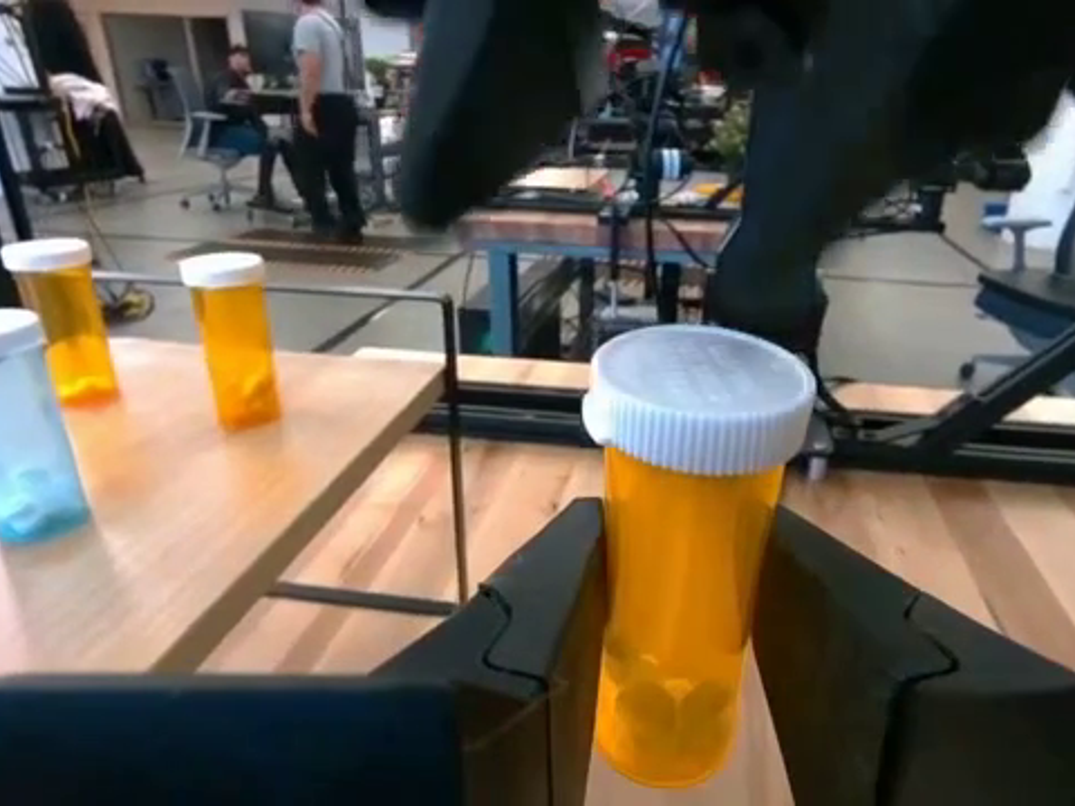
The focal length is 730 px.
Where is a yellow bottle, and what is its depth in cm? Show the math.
Location: (220, 276)
Opposite edges: (218, 253), (261, 425)
Size in pixels = √((261 - 218)² + (425 - 253)²) = 177 px
Real size ≈ 6.5 cm
Distance = focal length · real size / size in pixels = 730 · 6.5 / 177 = 26.8 cm
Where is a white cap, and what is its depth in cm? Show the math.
Location: (697, 401)
Opposite edges: (591, 373), (806, 426)
Size in pixels = √((806 - 591)² + (426 - 373)²) = 221 px
Real size ≈ 2.6 cm
Distance = focal length · real size / size in pixels = 730 · 2.6 / 221 = 8.6 cm
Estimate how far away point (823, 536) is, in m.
0.092
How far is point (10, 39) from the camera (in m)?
3.457
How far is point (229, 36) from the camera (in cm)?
467.3
